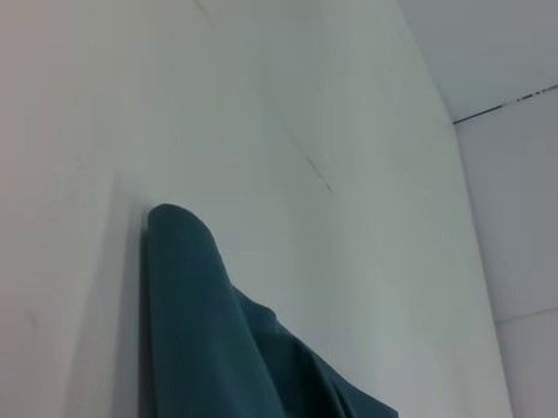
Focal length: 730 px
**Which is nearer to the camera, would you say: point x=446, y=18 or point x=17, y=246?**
point x=17, y=246

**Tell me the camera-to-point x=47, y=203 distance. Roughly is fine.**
0.24 m

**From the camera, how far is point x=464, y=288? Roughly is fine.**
0.90 m

